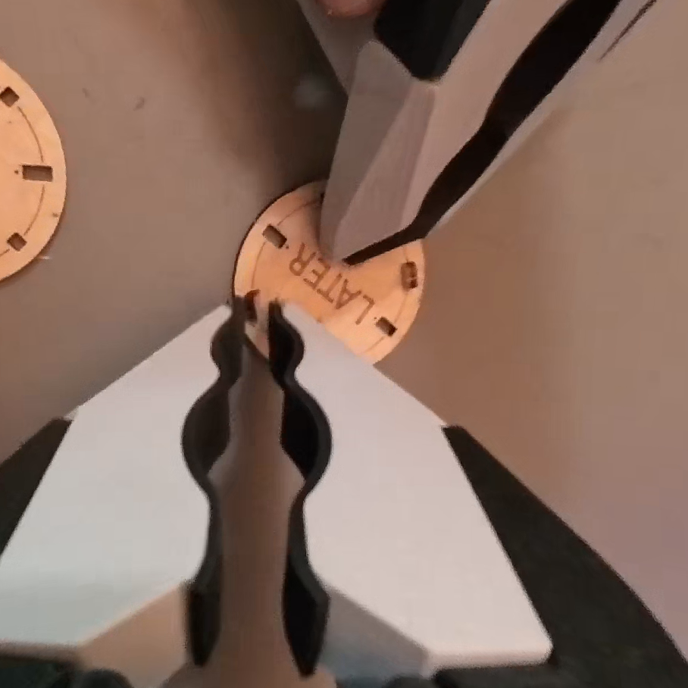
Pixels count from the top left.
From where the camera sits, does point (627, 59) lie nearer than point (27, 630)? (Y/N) N
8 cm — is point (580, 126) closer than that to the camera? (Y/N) N
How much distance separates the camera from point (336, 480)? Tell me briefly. Somewhere near 8.5 cm.
